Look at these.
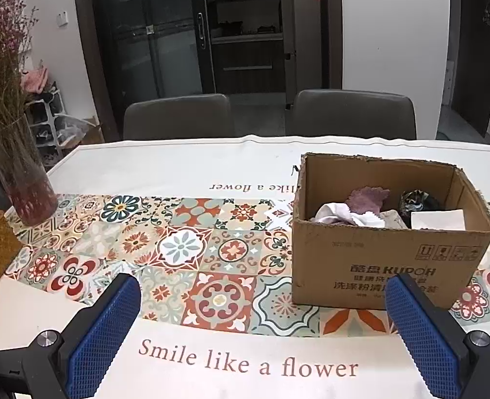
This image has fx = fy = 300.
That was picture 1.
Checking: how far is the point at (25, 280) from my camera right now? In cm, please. 45
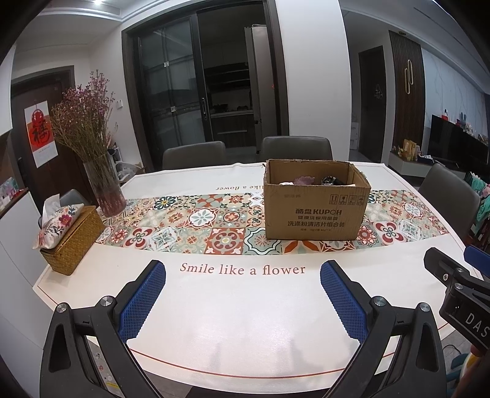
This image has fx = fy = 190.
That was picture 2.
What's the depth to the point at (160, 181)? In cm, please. 87
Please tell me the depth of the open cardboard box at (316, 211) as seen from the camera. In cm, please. 38
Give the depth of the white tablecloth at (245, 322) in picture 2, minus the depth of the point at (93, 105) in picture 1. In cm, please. -149
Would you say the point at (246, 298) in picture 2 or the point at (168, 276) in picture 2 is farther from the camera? point at (168, 276) in picture 2
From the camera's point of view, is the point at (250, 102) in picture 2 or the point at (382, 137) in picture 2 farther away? point at (250, 102) in picture 2
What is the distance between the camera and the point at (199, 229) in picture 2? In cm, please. 52
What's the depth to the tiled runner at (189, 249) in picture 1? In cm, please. 50
